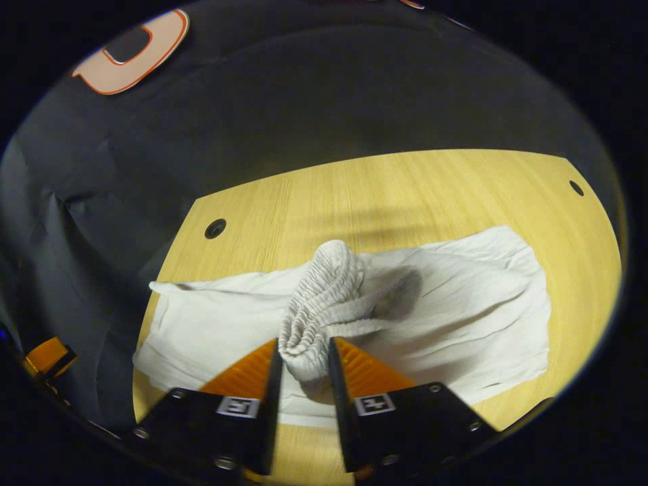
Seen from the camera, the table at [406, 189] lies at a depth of 0.320 metres.
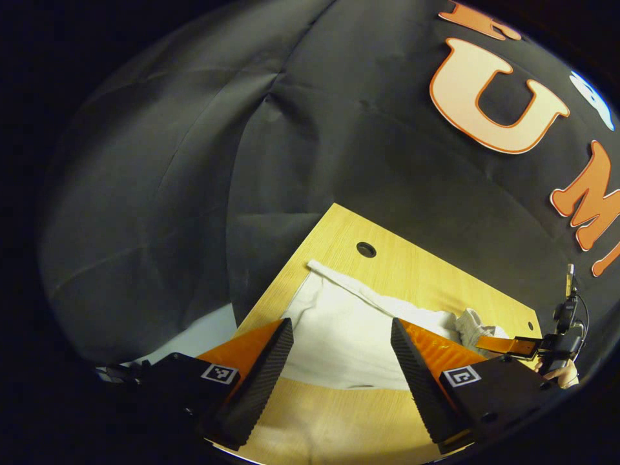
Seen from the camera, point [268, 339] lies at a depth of 0.113 metres.
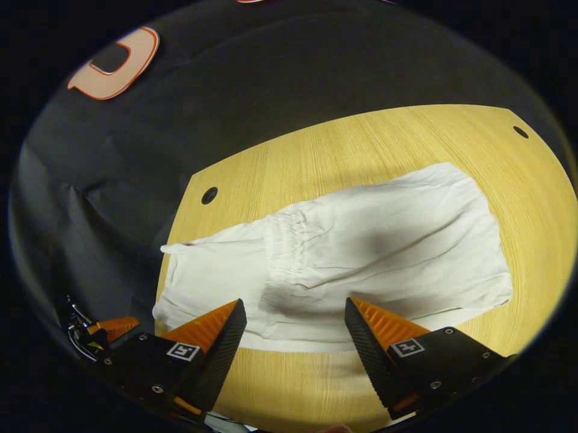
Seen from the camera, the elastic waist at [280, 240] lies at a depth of 0.235 metres.
